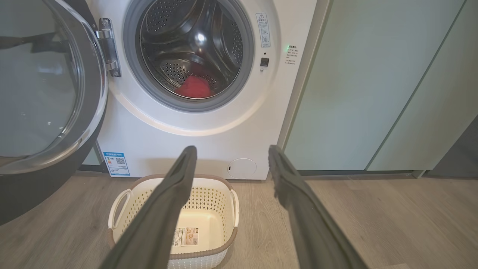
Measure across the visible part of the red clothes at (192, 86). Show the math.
True span ≈ 6.6 cm
Endpoints: (192, 97), (194, 75)
Span in the image = √((194 - 192)² + (97 - 75)²) = 22 px
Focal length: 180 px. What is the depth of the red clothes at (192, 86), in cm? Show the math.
Distance = focal length · true span / span in the image = 180 · 6.6 / 22 = 54.0 cm
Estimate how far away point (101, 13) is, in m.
0.42
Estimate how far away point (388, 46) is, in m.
0.52
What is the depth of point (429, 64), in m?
0.57
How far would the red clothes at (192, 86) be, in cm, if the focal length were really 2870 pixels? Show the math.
Distance = focal length · true span / span in the image = 2870 · 6.6 / 22 = 861.0 cm
